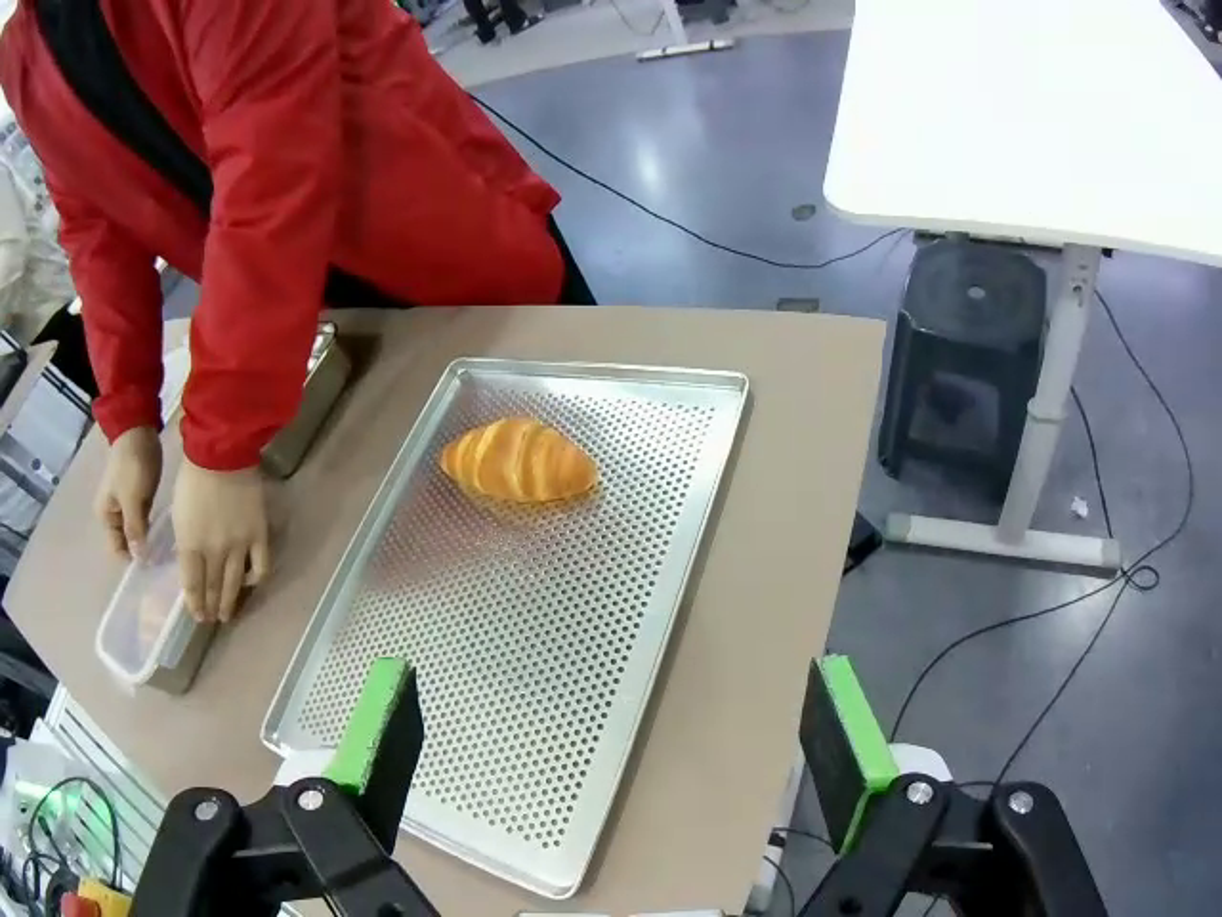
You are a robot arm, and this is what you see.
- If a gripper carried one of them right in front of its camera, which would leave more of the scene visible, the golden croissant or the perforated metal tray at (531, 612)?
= the golden croissant
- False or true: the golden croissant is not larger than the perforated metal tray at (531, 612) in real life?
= true
